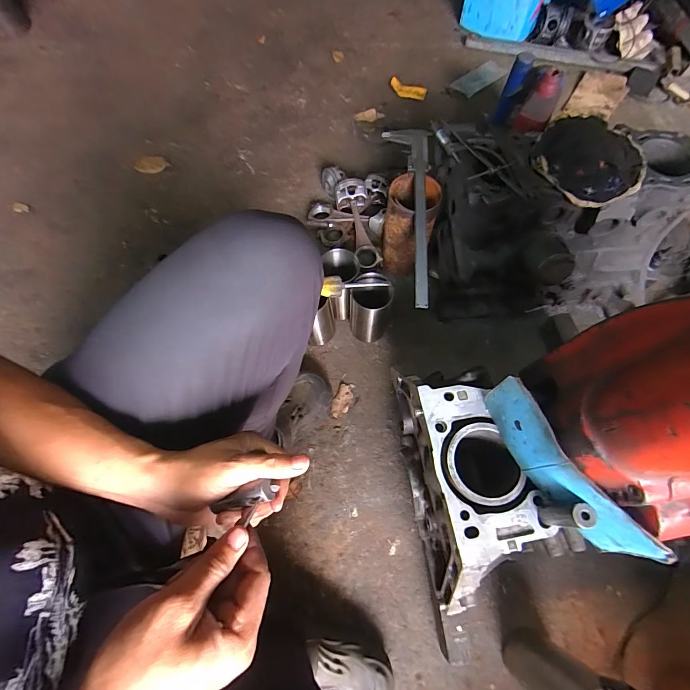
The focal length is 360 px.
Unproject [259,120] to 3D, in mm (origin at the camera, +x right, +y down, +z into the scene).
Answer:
(-238, -627, 1042)

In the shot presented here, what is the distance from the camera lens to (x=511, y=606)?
56.9cm

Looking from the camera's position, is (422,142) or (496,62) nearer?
(422,142)

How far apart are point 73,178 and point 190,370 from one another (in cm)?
96.3

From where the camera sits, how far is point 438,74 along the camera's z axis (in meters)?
1.109

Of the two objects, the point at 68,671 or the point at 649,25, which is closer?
the point at 68,671

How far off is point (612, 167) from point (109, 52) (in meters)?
1.509

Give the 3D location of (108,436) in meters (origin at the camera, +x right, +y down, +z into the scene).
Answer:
(-0.196, 0.076, 0.306)

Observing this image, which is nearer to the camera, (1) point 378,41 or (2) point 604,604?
(2) point 604,604

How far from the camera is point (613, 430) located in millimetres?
259

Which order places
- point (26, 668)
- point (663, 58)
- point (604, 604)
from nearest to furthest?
point (26, 668) → point (604, 604) → point (663, 58)

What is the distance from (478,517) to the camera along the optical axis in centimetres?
37.9

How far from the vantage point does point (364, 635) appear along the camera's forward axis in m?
0.558

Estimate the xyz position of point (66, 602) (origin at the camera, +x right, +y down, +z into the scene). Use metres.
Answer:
(-0.194, 0.180, 0.256)

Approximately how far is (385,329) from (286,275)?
1.558 ft

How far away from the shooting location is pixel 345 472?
2.171 feet

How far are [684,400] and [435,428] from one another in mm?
241

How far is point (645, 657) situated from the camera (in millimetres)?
527

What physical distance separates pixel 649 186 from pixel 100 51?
159.1 centimetres

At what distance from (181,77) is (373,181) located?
801 mm

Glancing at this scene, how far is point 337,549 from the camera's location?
0.611 metres

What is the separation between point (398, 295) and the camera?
804 millimetres

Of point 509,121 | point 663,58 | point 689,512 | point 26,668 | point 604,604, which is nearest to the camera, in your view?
point 26,668
